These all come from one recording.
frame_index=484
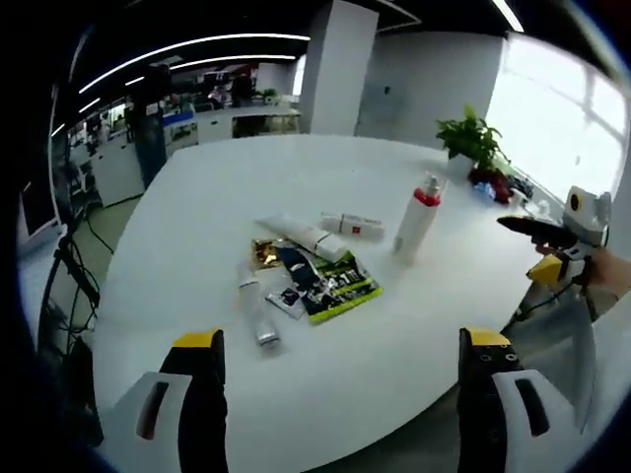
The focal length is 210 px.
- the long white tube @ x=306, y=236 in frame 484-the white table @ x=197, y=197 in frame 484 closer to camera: The long white tube.
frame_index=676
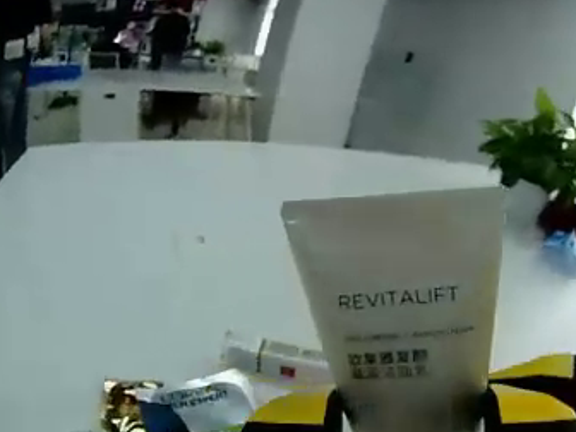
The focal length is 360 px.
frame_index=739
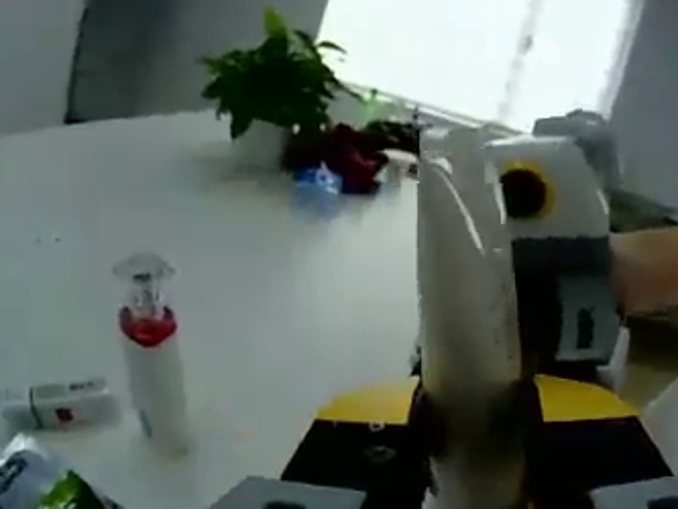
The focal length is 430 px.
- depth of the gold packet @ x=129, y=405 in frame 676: 277 mm.
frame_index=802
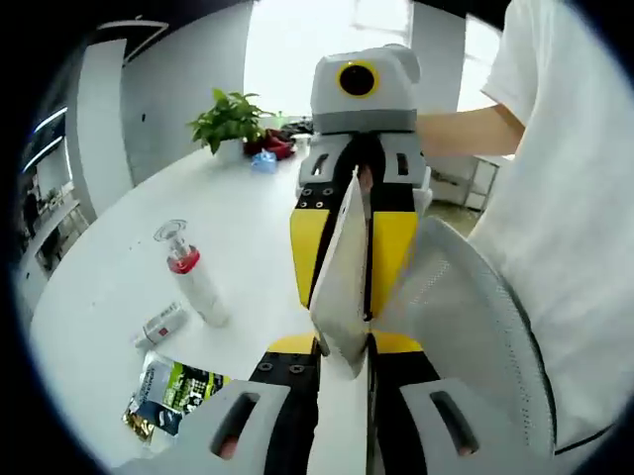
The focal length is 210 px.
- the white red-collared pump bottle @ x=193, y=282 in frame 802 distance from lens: 198 mm.
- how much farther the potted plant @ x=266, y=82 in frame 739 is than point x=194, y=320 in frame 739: 478 mm.
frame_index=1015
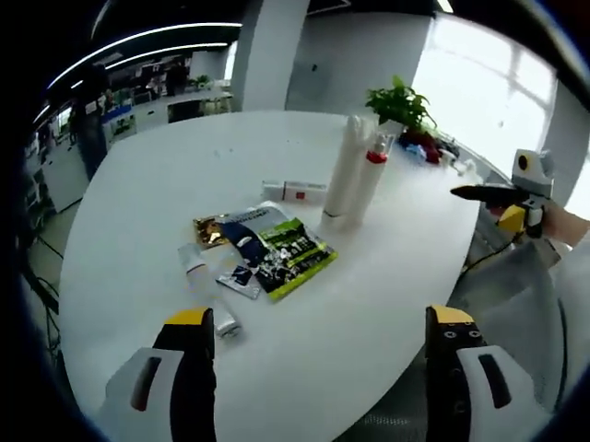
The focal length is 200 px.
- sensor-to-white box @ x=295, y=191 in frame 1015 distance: 342 mm.
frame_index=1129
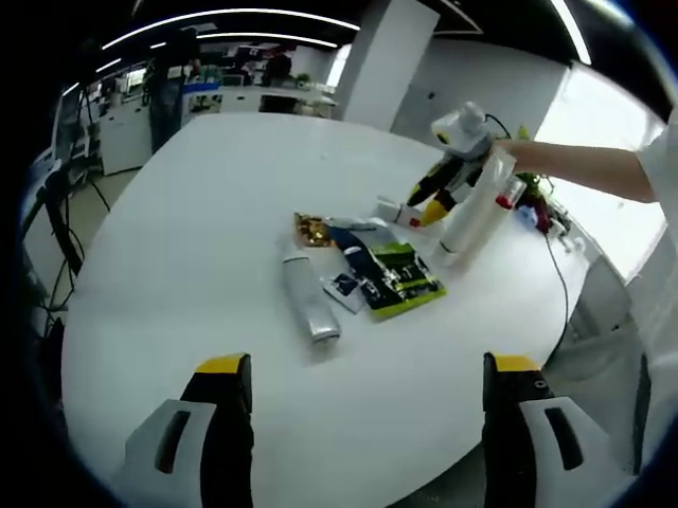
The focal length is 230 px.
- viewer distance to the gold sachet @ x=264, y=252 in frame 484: 322 mm.
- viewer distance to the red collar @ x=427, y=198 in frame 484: 282 mm.
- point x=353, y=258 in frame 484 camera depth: 345 mm.
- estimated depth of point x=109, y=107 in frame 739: 2903 mm.
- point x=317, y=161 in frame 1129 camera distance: 467 mm.
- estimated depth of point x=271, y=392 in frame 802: 55 mm.
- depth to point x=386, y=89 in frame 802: 110 mm.
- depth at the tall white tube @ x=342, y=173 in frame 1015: 244 mm.
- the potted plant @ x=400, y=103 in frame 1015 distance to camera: 800 mm.
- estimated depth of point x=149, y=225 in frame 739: 681 mm.
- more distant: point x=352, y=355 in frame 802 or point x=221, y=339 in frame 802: Point x=221, y=339 in frame 802.
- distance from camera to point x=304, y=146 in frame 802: 1055 mm.
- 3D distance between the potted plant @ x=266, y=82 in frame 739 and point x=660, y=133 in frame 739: 1958 mm.
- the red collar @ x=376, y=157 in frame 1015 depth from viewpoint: 259 mm.
